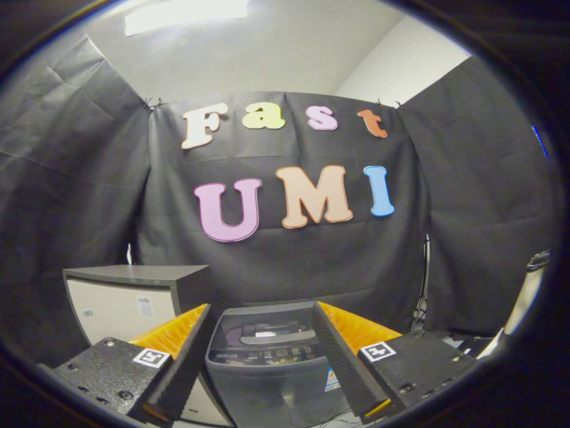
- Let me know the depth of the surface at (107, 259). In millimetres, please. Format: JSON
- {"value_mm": 580}
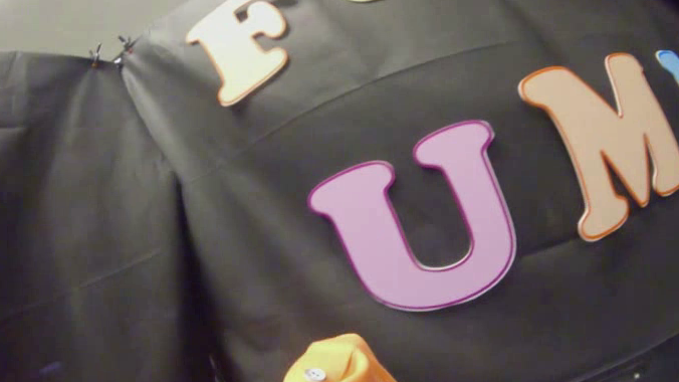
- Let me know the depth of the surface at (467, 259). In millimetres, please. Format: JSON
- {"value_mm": 489}
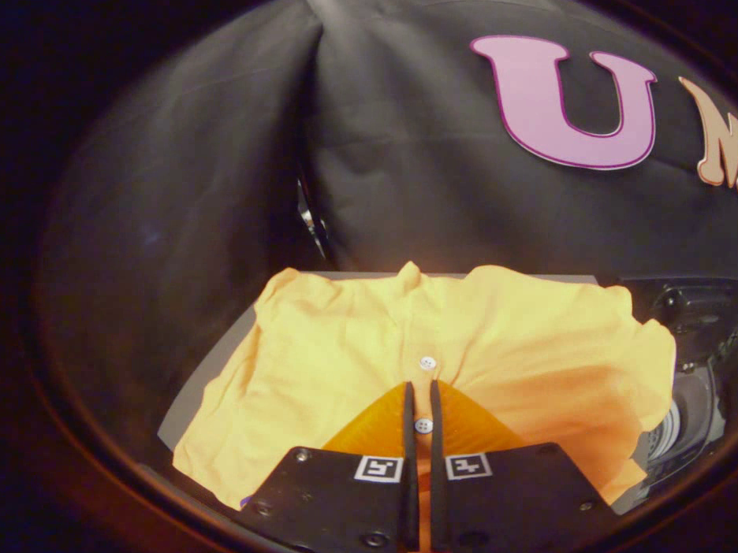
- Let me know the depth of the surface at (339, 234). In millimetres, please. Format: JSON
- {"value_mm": 646}
